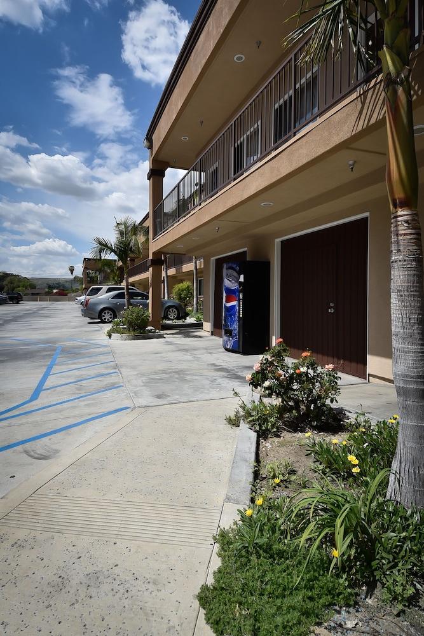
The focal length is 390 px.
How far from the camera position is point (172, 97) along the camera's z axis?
11.9 m

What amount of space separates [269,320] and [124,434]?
6802 mm

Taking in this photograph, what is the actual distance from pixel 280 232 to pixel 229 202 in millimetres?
2439

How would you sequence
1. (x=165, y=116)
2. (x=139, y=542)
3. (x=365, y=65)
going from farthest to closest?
(x=165, y=116) → (x=365, y=65) → (x=139, y=542)

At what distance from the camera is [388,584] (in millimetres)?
1961

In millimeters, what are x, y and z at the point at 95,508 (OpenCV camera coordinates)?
(-889, 1448, 2986)

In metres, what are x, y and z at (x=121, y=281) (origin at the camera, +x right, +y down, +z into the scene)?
(-9.48, -3.81, 40.97)

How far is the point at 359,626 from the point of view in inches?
72.3

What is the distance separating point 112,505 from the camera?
3.01m

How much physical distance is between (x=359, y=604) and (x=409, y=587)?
255 millimetres

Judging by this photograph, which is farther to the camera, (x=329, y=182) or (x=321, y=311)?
(x=321, y=311)

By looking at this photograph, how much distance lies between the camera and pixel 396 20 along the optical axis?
2.52 meters

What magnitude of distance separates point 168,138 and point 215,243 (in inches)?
153

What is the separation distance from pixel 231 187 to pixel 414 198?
19.6 feet

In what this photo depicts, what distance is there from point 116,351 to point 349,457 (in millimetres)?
9297

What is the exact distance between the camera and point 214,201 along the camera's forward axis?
29.3ft

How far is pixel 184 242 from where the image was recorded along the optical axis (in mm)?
13344

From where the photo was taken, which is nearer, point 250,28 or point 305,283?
point 250,28

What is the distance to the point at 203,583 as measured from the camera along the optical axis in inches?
86.7

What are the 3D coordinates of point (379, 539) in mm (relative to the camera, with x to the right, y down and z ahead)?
(897, 1185, 2107)

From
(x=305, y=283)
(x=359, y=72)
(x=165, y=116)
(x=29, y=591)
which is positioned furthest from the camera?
(x=165, y=116)

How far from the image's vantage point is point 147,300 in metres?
22.5
